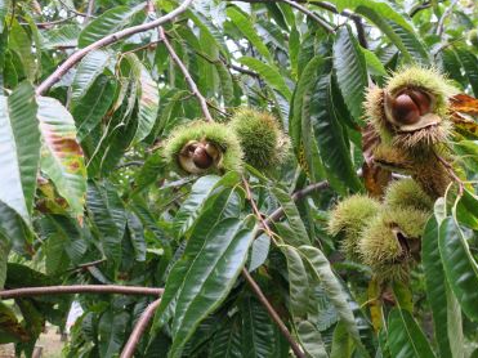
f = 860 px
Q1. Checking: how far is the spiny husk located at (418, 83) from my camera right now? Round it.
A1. about 0.70 m

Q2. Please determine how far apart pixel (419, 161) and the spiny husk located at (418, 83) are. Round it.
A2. about 0.06 m

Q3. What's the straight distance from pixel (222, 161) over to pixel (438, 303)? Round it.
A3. about 0.30 m

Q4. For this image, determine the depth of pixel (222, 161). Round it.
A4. about 0.82 m

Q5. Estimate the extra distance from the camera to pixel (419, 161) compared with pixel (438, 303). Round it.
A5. about 0.11 m

